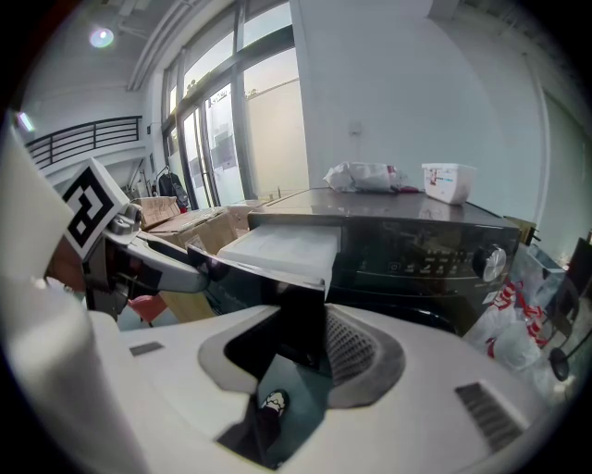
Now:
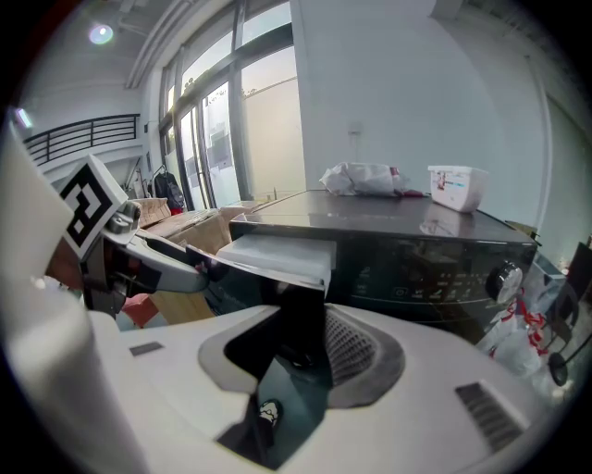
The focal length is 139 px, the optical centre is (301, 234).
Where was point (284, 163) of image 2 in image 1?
[287, 163]
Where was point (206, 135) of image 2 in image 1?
[210, 136]
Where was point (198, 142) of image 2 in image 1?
[202, 143]
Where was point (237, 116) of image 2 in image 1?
[240, 117]
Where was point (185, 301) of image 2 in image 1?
[197, 293]
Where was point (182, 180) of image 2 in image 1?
[186, 181]
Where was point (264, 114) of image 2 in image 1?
[266, 115]
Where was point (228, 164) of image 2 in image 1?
[231, 164]
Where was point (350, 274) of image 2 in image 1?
[353, 253]
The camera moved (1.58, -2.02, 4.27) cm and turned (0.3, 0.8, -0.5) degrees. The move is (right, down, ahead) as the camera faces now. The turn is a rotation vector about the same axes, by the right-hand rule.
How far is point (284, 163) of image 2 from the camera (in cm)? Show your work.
Same point in image 1: (287, 163)
Lens distortion: small
With the camera's turn undone = (287, 163) rotated by (-0.3, -0.8, 0.5) degrees = (286, 164)
Disparity in x = 286 - 284 = 2 px, too small to triangulate
Depth by eye ≈ 134.1 cm
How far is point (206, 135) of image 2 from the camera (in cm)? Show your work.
Same point in image 1: (210, 136)
Lens distortion: too large to triangulate
Depth by eye ≈ 153.2 cm
